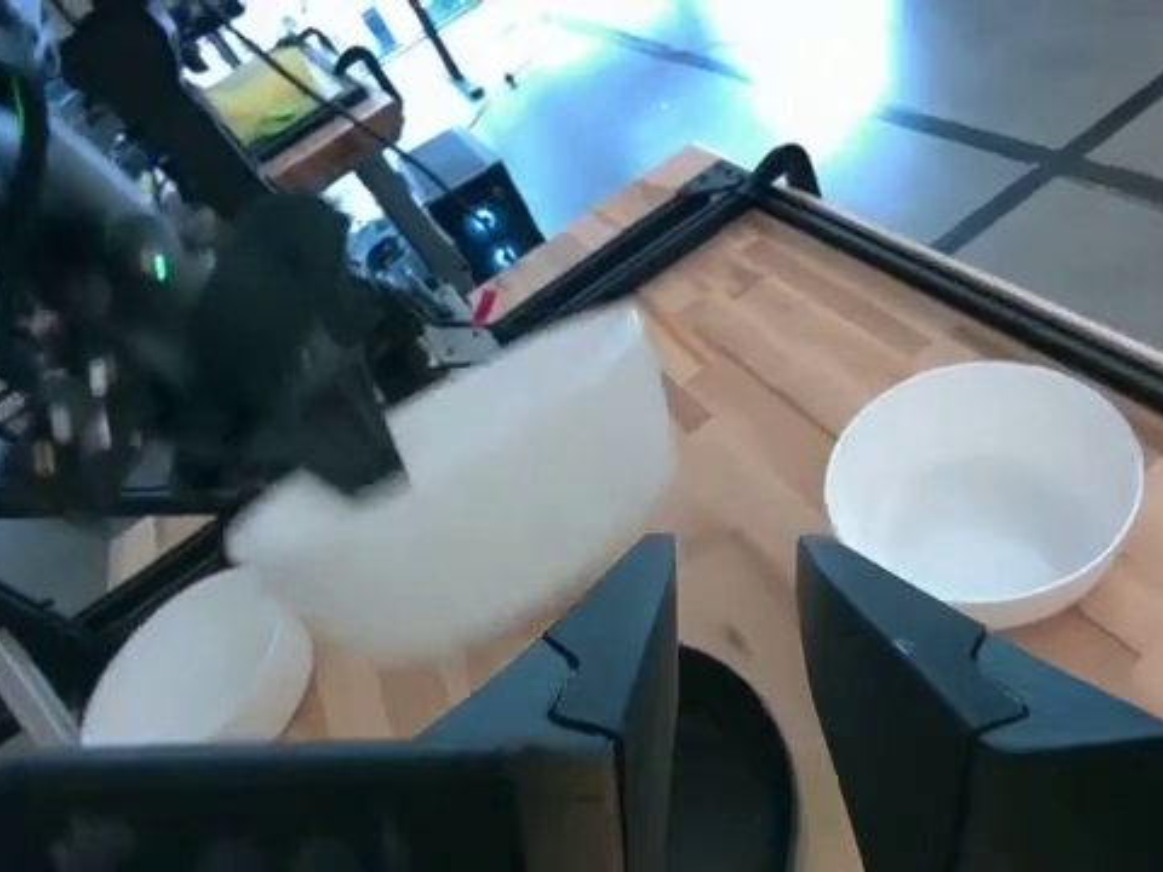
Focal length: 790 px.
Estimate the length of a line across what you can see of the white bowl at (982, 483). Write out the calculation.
True span ≈ 15.2 cm
Edge pixels: (864, 409), (1116, 549)
Apparent span = √((1116 − 864)² + (549 − 409)²) = 288 px
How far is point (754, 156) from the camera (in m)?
2.691
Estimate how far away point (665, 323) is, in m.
0.714
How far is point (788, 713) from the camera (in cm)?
43.3
